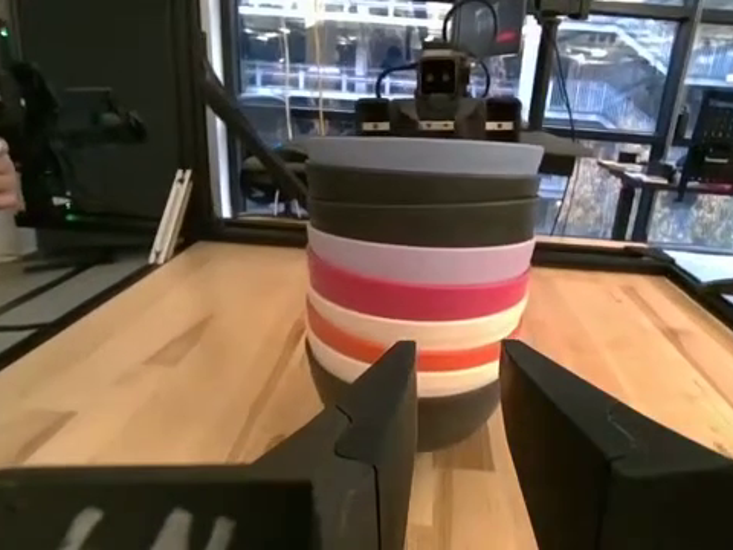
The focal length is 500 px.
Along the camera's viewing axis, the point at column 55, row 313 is 54.2 centimetres out.
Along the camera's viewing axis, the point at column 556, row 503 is 7.1 centimetres out.
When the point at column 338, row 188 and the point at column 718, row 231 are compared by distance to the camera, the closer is the point at column 338, row 188.
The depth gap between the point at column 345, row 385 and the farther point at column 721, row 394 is 10.8 centimetres.
